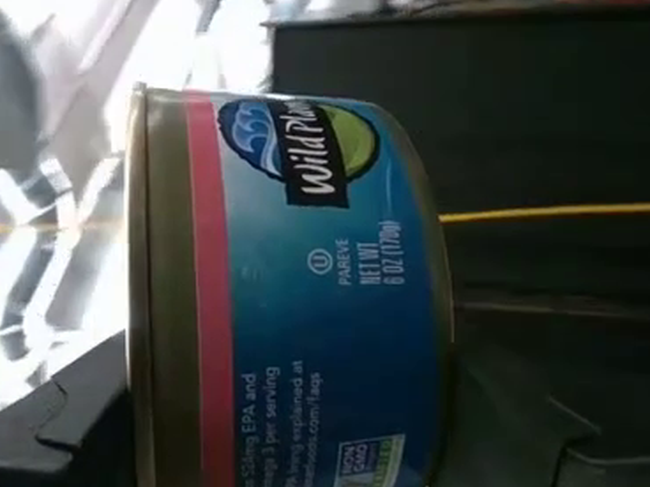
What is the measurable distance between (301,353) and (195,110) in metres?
0.041

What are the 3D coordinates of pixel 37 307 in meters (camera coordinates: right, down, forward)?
(-1.389, 0.315, 2.608)

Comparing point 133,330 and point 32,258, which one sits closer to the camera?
point 133,330

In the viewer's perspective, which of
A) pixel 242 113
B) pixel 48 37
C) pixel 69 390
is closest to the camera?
pixel 69 390

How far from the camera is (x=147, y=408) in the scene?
0.068 metres

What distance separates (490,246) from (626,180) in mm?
390

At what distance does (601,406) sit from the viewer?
7.1cm

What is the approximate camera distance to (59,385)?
6.6 cm

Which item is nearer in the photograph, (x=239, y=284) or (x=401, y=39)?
(x=239, y=284)

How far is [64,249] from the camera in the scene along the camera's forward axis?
2747 millimetres

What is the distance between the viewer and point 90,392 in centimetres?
6.5

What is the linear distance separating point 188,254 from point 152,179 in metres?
0.013

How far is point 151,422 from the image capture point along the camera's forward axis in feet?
0.225

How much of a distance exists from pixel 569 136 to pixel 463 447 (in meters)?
1.760

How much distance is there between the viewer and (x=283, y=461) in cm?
8.1

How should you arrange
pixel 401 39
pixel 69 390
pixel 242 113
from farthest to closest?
pixel 401 39, pixel 242 113, pixel 69 390

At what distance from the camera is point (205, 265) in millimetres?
76

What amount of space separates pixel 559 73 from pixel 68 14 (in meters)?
2.212

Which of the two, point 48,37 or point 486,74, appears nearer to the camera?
point 486,74

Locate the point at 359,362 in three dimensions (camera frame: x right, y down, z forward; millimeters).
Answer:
(4, 17, 82)

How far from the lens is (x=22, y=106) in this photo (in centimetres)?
241.5

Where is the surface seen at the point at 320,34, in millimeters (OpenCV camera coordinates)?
(-17, -605, 1652)

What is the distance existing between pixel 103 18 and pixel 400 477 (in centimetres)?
325.4
